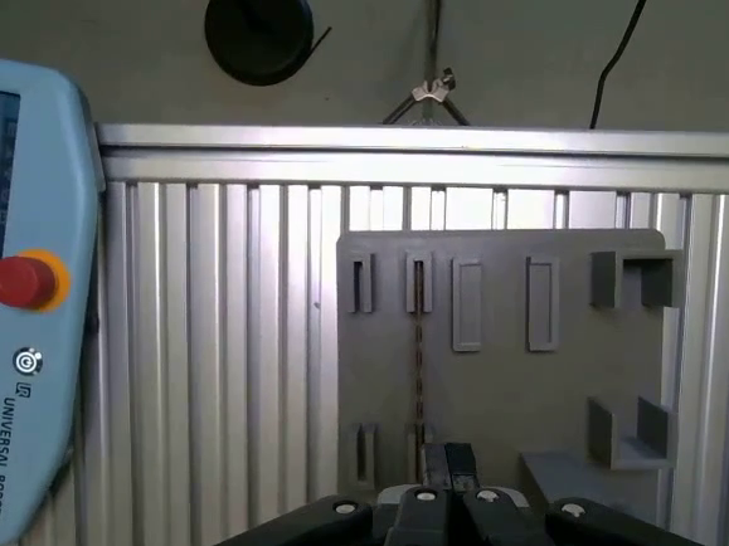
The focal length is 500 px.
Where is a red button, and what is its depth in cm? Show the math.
Pixel: (27, 277)
Opposite edges: (28, 258), (28, 308)
Span in pixels = 308 - 258 = 50 px
Actual span: about 2.8 cm
Depth = focal length * actual span / span in pixels = 500 * 2.8 / 50 = 28.0 cm
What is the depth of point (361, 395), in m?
0.32
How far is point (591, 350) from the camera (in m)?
0.32
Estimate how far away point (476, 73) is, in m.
1.08
